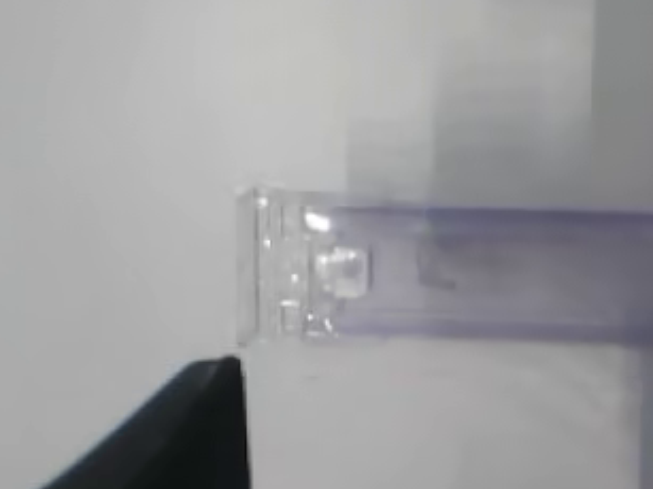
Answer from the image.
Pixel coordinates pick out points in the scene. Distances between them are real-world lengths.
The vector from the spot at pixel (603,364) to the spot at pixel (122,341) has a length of 5 inches.
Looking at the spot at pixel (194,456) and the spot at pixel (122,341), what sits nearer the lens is the spot at pixel (194,456).
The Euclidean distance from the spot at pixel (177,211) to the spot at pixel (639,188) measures 4 inches.
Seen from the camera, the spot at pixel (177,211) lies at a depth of 10 inches.
